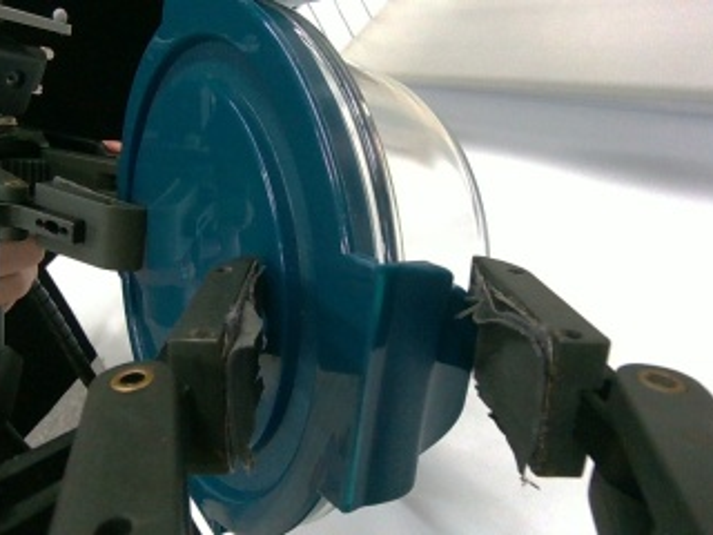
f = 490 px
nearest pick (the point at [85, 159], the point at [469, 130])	the point at [85, 159]
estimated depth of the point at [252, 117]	10.1 cm
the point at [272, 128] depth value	9.6 cm
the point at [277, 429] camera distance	10.0 cm
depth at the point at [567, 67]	28.0 cm
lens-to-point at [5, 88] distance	20.6 cm
